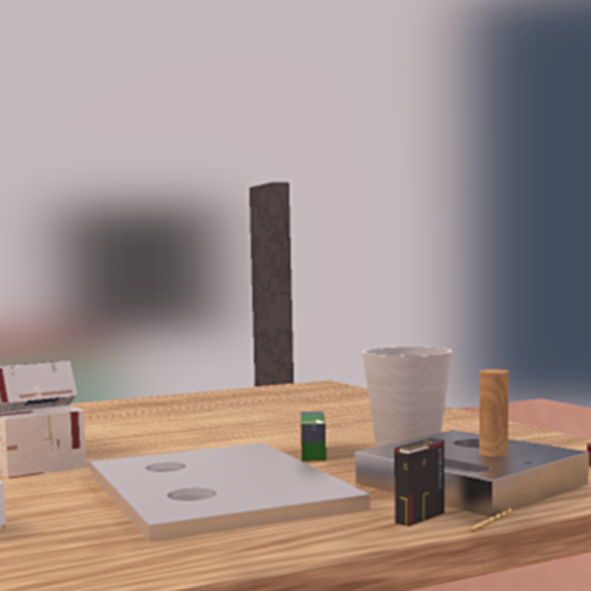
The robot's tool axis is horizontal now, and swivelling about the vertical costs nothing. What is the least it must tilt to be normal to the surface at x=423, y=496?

0 deg

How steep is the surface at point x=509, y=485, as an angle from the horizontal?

90 deg

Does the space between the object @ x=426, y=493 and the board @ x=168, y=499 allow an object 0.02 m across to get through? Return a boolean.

true

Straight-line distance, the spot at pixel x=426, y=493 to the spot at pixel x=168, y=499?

0.19 m

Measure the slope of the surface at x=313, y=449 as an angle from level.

90 deg

